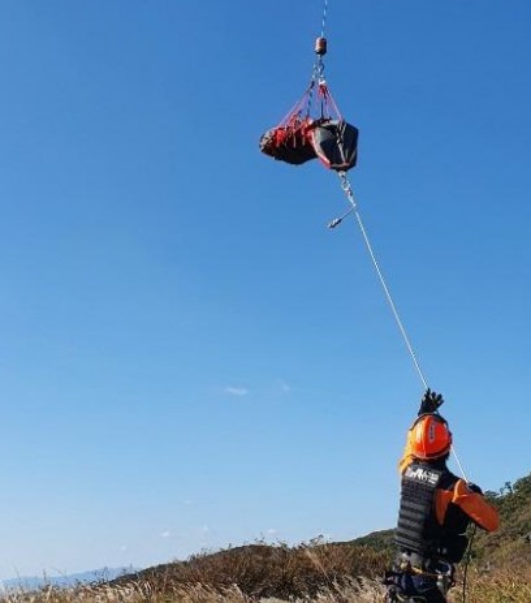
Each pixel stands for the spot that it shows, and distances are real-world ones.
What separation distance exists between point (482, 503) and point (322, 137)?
16.1ft

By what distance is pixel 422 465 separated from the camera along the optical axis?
5.18m

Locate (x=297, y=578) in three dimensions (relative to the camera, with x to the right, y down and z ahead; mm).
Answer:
(603, 5147, 13125)

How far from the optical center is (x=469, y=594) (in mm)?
8756

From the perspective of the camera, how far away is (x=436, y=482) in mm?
5034

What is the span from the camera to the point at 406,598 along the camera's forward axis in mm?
4874

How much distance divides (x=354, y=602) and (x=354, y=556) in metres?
9.25

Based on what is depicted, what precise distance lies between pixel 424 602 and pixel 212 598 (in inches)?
124

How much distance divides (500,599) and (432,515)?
13.3 feet

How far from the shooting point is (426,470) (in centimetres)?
513

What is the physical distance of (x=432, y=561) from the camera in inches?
194

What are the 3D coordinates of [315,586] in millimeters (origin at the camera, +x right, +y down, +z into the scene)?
(934, 5263, 13018)

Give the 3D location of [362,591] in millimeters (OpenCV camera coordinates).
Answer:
(984, 2937, 7090)

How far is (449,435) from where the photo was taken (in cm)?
524

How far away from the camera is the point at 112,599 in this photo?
22.9 feet

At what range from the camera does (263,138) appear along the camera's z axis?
9140 millimetres

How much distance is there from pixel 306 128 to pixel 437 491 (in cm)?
510
